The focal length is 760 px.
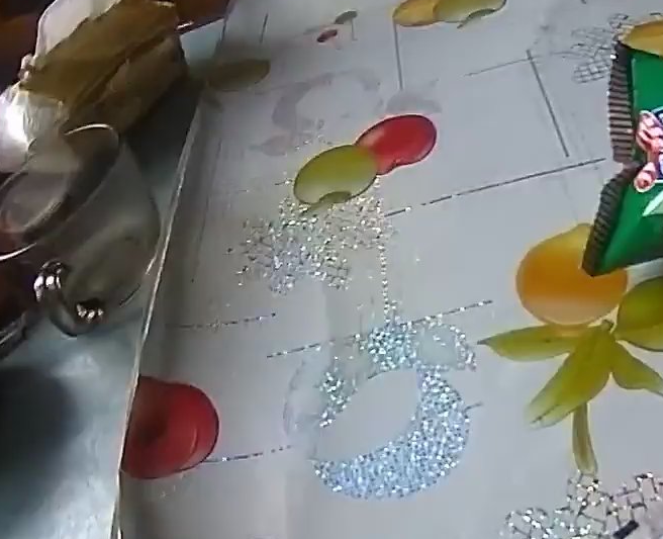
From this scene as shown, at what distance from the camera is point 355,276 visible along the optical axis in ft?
1.266

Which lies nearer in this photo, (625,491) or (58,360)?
(625,491)

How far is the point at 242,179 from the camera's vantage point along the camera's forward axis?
18.84 inches

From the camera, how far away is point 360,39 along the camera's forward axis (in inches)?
22.08

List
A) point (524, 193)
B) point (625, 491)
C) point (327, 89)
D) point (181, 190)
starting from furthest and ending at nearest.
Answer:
point (327, 89), point (181, 190), point (524, 193), point (625, 491)

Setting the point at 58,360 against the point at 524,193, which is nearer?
the point at 524,193

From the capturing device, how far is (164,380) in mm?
365

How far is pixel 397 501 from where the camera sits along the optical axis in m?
0.290

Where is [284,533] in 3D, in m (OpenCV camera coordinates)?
(-0.023, 0.107, 0.297)

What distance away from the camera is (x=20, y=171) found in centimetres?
50.5

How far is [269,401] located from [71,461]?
0.125 meters

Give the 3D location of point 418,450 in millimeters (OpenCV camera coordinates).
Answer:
(35, 74, 302)

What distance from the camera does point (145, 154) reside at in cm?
54.4

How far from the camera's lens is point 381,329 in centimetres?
35.5

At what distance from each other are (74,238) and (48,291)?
0.040 m

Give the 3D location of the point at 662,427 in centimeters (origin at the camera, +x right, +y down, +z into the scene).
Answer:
(12.8, 6.1, 26.7)

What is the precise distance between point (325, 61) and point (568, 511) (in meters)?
0.398

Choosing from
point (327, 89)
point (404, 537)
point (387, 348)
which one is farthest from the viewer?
point (327, 89)

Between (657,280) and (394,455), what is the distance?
0.141 meters

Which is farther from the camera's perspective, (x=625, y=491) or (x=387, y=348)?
(x=387, y=348)

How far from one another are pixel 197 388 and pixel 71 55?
0.299m

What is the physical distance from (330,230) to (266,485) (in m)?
0.156

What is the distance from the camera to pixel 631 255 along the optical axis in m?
0.294
